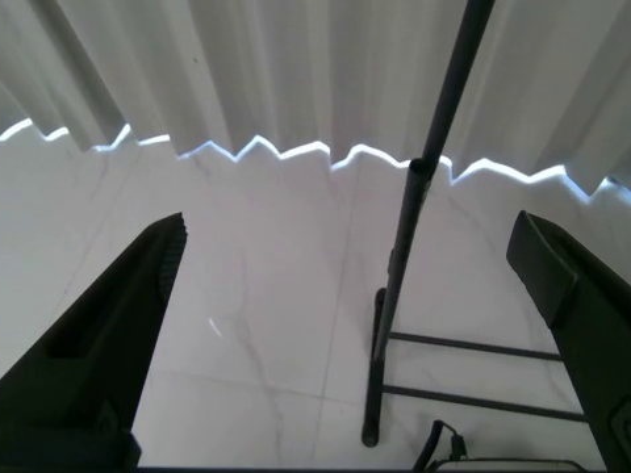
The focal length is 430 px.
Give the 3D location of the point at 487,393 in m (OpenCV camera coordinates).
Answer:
(0.425, 0.390, 1.053)

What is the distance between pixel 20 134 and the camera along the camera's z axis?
1.44 metres

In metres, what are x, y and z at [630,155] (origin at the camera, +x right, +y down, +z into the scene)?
(0.874, -0.225, 1.178)

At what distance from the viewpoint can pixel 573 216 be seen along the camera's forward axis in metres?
1.28

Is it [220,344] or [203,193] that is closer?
[220,344]

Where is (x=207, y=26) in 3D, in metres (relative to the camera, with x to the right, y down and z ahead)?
(-0.268, -0.518, 1.048)

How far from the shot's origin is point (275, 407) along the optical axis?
1042 millimetres

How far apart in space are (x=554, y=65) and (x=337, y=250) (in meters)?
0.72

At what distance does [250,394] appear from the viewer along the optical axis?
3.469 feet

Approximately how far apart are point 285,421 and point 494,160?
97.0 cm

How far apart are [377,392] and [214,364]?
0.42 metres

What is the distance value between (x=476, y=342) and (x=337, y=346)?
0.36 m

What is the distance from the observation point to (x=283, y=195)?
1.34 m

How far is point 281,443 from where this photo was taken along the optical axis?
1002 mm

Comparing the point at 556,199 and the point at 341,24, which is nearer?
the point at 341,24

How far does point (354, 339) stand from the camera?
1.13 m

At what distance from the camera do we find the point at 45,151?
1411 millimetres

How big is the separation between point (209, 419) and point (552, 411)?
83.0 centimetres

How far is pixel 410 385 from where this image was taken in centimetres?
106.6

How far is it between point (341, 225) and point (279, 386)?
50.1 cm
